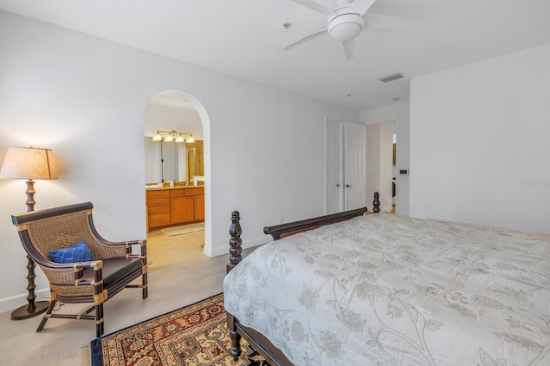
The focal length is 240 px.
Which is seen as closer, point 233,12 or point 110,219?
point 233,12

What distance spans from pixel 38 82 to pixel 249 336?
2.95m

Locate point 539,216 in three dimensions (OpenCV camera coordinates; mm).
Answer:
(3092, 391, 2861)

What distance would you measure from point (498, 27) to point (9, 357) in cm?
497

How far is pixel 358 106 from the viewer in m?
5.48

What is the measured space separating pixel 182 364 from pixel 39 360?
99 centimetres

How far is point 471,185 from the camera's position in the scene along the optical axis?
3324 millimetres

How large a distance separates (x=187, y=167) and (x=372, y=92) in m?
4.31

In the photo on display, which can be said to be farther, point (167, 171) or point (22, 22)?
point (167, 171)

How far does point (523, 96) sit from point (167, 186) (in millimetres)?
6005

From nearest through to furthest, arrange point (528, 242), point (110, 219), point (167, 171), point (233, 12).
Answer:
point (528, 242) < point (233, 12) < point (110, 219) < point (167, 171)

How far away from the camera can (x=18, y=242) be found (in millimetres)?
2285

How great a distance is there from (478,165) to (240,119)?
3380 mm

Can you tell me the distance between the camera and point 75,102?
2.53 meters

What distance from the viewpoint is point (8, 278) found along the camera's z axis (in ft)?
7.34

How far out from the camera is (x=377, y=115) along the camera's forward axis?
5587 millimetres

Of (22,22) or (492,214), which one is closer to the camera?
(22,22)

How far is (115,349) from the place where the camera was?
1.72 m

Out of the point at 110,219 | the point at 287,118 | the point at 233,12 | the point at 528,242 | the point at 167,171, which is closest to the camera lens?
the point at 528,242

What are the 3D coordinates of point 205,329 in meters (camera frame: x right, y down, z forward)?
(-0.55, 1.16, 1.94)

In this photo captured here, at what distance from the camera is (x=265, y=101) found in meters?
4.09

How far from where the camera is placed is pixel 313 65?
3.32 m

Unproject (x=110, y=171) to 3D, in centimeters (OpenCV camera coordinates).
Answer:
(-184, -13, 274)
